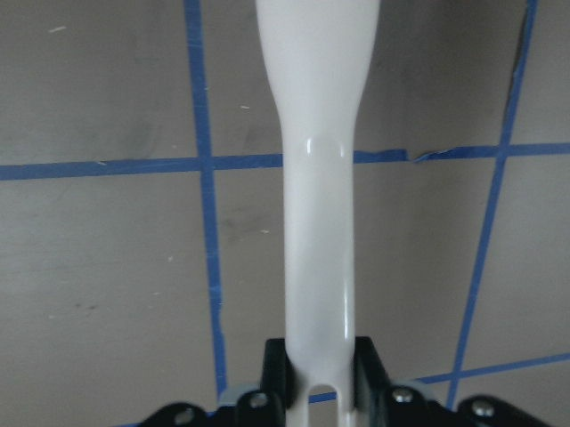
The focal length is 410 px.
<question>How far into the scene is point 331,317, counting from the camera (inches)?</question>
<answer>5.4 inches</answer>
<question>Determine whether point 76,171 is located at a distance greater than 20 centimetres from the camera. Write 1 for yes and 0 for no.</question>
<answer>1</answer>
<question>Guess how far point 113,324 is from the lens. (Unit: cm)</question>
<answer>32.3 centimetres</answer>
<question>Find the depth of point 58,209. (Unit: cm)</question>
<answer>28.0 centimetres</answer>
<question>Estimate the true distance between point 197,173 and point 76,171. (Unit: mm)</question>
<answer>79 millimetres</answer>
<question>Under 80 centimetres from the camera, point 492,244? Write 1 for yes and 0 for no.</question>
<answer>1</answer>
